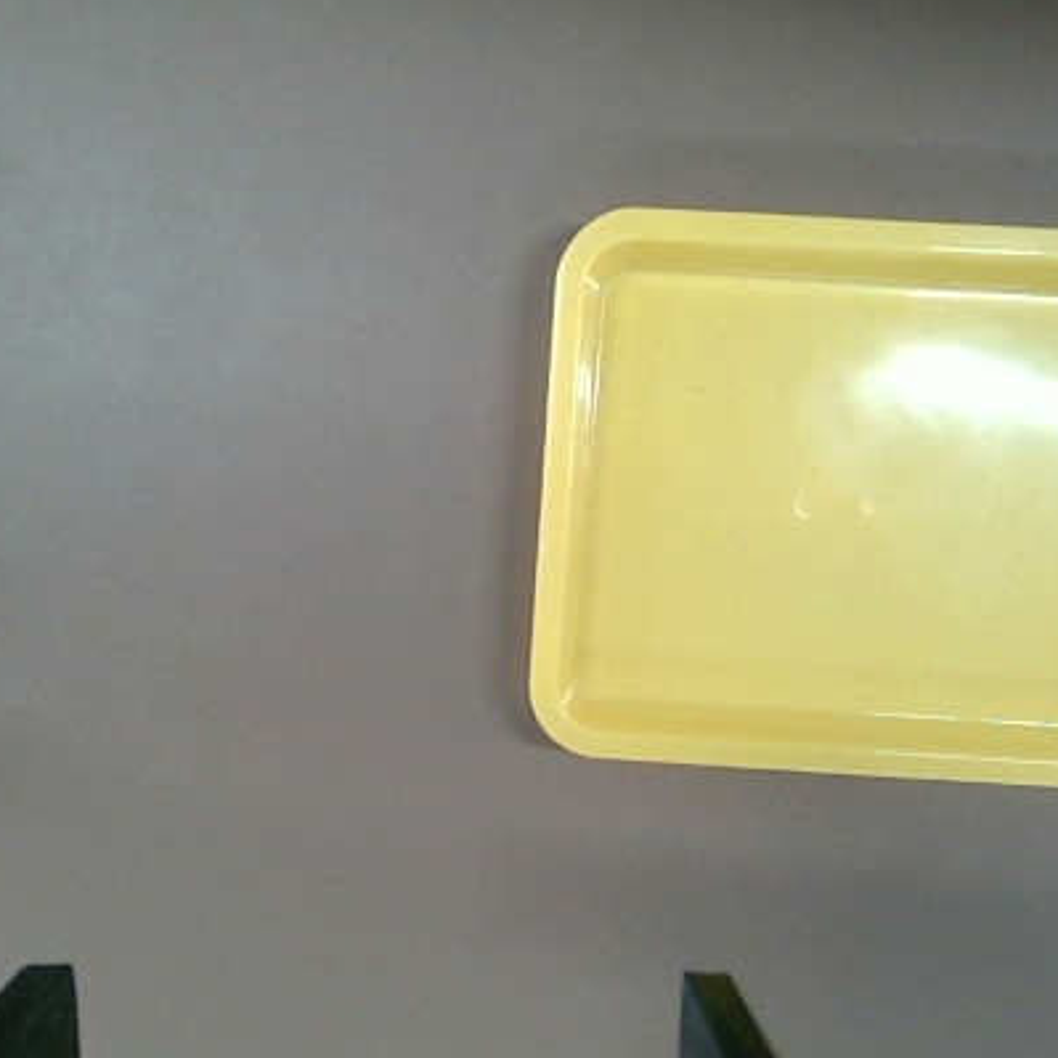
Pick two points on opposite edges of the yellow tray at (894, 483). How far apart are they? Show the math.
Physical size ≈ 26.4 cm
Edge pixels: (885, 772), (919, 224)
Apparent size = sqrt((919 - 885)^2 + (772 - 224)^2) = 549 px
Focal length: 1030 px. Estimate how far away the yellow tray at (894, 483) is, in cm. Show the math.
Distance = focal length * physical size / apparent size = 1030 * 26.4 / 549 = 49.5 cm
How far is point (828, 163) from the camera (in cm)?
49.4
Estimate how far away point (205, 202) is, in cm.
51.1
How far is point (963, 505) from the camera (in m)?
0.52
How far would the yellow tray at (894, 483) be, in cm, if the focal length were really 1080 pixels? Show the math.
Distance = focal length * physical size / apparent size = 1080 * 26.4 / 549 = 51.9 cm
